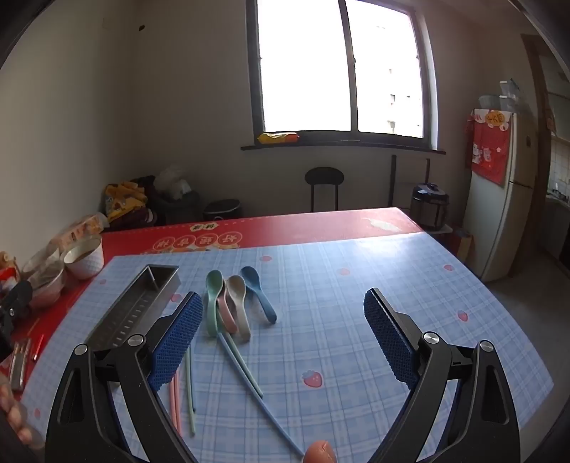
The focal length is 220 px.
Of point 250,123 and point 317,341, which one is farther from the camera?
point 250,123

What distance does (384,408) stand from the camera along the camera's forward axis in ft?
0.607

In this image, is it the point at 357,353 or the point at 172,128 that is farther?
the point at 172,128

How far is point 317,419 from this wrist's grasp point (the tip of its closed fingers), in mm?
192

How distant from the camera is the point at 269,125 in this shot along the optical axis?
136.0 centimetres

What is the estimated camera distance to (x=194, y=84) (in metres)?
1.085

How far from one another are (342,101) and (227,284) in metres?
1.470

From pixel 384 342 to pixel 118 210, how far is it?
113.6cm

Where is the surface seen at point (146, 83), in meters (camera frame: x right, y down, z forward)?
(-0.915, -1.047, 1.017)

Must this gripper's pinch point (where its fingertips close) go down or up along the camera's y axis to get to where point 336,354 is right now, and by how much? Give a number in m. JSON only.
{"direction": "down", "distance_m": 0.131}

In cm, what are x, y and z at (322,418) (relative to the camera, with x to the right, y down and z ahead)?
(4.9, 21.4, 18.9)

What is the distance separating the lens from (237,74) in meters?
1.089

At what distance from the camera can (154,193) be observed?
3.538ft

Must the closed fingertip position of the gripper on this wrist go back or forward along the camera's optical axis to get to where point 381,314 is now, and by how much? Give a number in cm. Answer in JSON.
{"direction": "back", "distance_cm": 4.3}

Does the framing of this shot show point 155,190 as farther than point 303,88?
No

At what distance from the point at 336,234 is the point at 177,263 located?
16.92 inches

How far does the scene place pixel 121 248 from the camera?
603mm

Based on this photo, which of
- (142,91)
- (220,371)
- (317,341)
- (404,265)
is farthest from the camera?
(142,91)

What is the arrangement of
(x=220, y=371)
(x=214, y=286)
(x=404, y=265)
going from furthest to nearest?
(x=404, y=265)
(x=214, y=286)
(x=220, y=371)

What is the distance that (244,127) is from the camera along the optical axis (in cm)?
124.3

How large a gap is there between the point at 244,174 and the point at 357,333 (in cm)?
124.5

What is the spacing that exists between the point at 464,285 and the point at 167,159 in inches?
63.37

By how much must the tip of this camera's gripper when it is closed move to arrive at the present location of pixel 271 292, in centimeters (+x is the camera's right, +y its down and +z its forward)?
(-2.0, 6.9, 28.0)

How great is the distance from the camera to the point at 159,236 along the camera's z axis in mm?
667

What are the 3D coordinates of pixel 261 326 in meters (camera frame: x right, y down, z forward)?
(-0.032, 0.145, 0.335)

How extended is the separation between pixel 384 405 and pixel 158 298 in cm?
39.8

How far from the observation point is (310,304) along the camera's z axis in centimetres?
37.3
